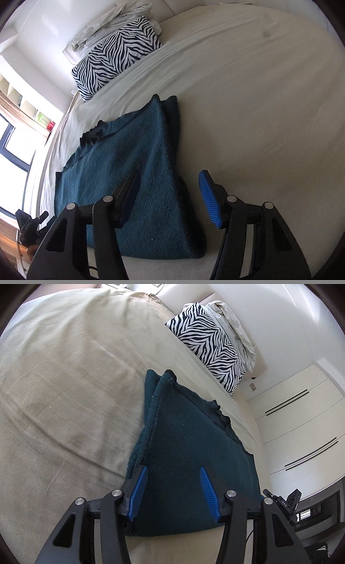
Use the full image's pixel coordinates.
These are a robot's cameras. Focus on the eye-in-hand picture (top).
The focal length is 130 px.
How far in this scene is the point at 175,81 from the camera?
0.903 feet

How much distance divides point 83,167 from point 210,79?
355 mm

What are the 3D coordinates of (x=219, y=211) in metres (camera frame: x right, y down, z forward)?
(0.031, 0.046, 0.069)

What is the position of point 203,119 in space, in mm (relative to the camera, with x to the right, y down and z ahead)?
(50, -26, 189)

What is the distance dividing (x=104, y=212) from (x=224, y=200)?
76 mm

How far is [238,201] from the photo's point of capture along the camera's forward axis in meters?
0.072

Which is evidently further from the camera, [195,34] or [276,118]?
[195,34]

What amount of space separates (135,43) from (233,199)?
0.694 metres

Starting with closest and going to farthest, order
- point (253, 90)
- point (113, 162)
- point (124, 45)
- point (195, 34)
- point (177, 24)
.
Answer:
point (253, 90)
point (113, 162)
point (195, 34)
point (124, 45)
point (177, 24)

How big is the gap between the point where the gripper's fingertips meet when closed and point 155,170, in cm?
5.0

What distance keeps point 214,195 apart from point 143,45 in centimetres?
65.4

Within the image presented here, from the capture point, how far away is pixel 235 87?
0.609 feet

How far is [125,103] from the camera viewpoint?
34.6 centimetres

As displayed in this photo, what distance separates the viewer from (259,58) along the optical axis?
0.183 m

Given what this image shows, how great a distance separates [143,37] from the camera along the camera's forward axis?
19.40 inches

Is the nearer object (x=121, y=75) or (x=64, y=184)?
(x=64, y=184)

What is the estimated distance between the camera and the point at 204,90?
0.219 m

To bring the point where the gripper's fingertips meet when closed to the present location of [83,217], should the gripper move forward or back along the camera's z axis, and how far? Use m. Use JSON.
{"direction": "back", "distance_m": 0.073}

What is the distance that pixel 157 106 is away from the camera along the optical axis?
9.51 inches

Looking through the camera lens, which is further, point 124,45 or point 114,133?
point 124,45

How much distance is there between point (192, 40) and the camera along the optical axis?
36.0cm

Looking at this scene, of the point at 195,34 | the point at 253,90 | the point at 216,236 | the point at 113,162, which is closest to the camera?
the point at 216,236

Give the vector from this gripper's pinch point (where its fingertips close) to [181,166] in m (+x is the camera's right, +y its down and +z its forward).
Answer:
(0.014, 0.002, 0.041)

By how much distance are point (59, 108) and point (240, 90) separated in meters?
2.250

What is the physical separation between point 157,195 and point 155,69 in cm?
34.4

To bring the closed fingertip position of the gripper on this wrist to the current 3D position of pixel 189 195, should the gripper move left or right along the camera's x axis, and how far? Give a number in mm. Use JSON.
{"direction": "right", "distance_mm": 23}

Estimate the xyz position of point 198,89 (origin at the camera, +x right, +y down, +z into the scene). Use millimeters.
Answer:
(54, -89, 227)
